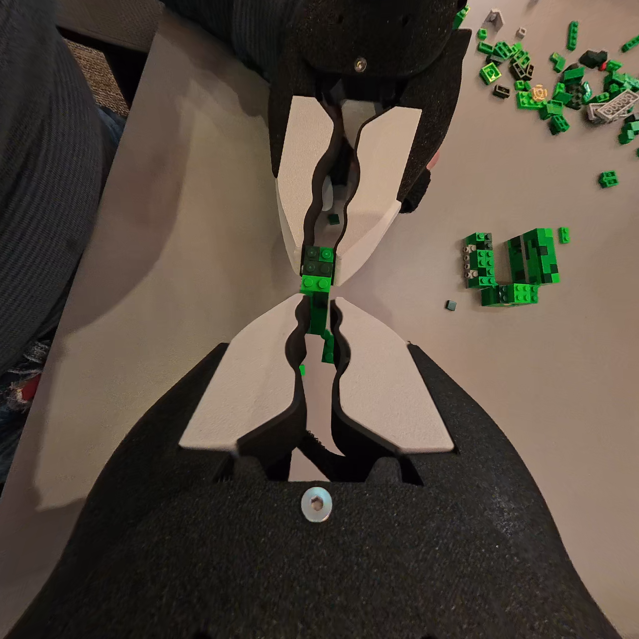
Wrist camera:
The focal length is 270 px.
The tiny dark tile near (451,304) is at a depth of 24.1cm.
Looking through the camera, the U-shaped green build near (523,294) is about 22.9cm away.
In this image, the depth of the narrow green brick assembly near (317,282) is roughly 14.7cm.
From the lens, point (203,99) is about 22.0cm away.
The distance from the tiny dark tile near (451,304) to the U-shaped green build near (523,294) is 5.8cm.
The vector from the narrow green brick assembly near (317,282) to point (636,57) has a length of 49.3cm.
